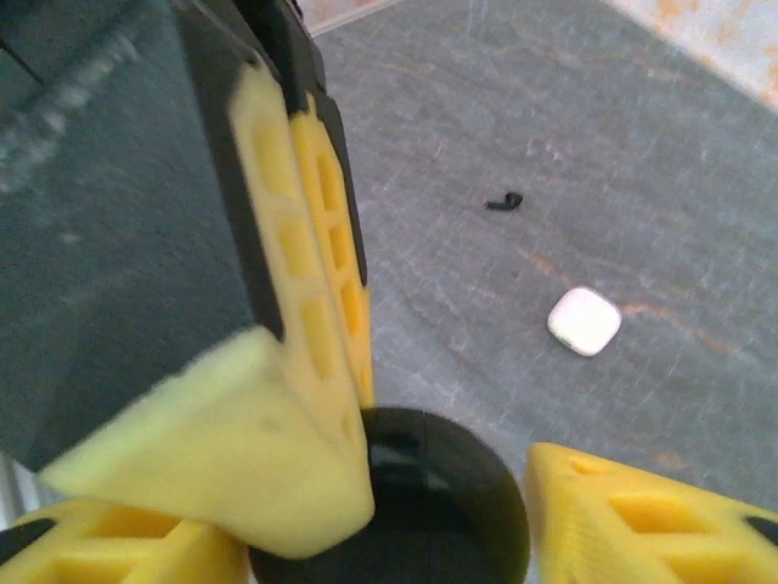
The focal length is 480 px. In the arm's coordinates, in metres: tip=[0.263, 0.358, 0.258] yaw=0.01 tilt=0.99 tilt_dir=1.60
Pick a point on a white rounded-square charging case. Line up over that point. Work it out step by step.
White rounded-square charging case: at (585, 321)
Going straight down, the gripper lands at: (395, 466)
Offset right in the picture ≈ 0.132 m
Offset up in the picture ≈ 0.138 m
Picture right, in the arm's axes = (cos(yaw), sin(yaw)) = (cos(0.01), sin(0.01)) = (1.000, 0.010)
Picture up, in the arm's axes = (-sin(yaw), cos(yaw)) = (-0.010, 1.000)
Move = offset right × picture right + offset up × picture up = 0.132 × (1.000, 0.010) + 0.138 × (-0.010, 1.000) = (0.131, 0.139) m
New position = tip + move = (0.263, 0.358) + (0.131, 0.139) = (0.394, 0.497) m
Length of the move = √(0.131² + 0.139²) = 0.191 m
Lined up already (within 0.02 m)? 0.191 ≥ 0.02, so no
